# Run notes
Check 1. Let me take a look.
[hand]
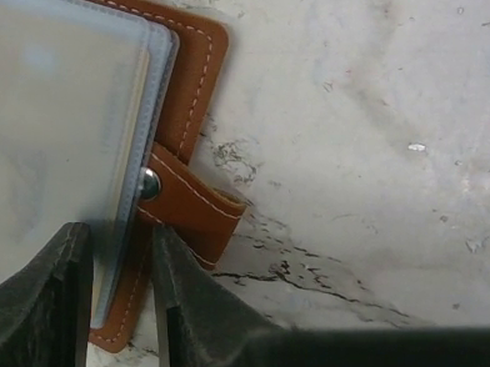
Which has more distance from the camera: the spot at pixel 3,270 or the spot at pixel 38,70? spot at pixel 3,270
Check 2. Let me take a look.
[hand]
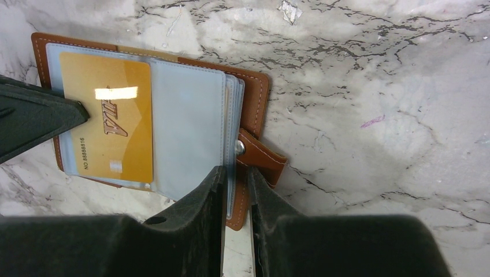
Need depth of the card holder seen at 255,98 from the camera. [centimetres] 13.6
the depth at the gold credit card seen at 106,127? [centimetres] 16.3
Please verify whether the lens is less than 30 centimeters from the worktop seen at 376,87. Yes
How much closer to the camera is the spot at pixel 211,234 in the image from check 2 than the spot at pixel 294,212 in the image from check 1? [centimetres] 6.4
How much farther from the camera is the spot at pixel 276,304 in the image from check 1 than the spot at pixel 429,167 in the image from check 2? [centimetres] 4.3
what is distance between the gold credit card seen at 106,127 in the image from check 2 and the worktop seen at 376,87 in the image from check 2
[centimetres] 15.9
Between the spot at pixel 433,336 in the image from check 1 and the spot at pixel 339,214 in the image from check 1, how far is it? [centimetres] 11.0
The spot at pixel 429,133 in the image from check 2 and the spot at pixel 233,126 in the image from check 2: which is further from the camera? spot at pixel 233,126 in the image from check 2
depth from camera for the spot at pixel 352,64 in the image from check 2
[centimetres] 11.5
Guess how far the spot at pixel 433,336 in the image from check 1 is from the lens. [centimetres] 3.7
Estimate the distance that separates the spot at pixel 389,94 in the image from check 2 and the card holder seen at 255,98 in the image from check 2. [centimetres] 6.4
